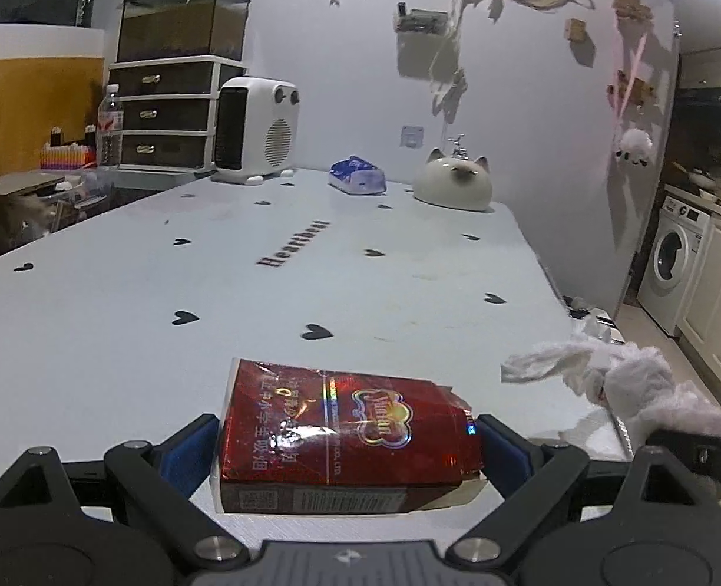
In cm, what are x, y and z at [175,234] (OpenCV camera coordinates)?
(-25.1, -8.2, 56.1)

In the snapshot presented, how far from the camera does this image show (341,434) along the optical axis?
12.6 centimetres

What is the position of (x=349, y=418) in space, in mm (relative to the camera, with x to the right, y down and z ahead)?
(-3, 38, 131)

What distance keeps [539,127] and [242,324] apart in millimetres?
946

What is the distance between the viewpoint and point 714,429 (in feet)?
0.49

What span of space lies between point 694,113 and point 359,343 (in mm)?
3536

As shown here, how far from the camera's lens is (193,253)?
0.51 meters

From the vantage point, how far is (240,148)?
0.85 m

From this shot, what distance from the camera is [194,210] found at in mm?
682

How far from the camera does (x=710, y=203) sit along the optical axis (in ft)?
6.52

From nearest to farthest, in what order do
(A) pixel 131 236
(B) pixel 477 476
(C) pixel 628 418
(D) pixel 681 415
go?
(B) pixel 477 476
(D) pixel 681 415
(C) pixel 628 418
(A) pixel 131 236

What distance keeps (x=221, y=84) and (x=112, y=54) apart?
1.843ft

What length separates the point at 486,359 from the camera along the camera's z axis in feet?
1.19

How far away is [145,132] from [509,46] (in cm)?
93.1

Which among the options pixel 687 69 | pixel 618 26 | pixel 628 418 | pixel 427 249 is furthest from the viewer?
pixel 687 69

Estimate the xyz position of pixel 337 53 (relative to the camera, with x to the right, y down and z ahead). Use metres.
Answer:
(-0.056, -0.626, 1.028)

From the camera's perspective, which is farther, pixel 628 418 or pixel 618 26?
pixel 618 26

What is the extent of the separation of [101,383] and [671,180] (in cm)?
350.8

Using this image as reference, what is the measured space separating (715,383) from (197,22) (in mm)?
2627

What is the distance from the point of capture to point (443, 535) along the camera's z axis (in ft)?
0.63

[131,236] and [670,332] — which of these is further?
[670,332]

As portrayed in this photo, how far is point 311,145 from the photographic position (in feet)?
3.73

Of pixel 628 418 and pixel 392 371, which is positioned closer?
pixel 628 418
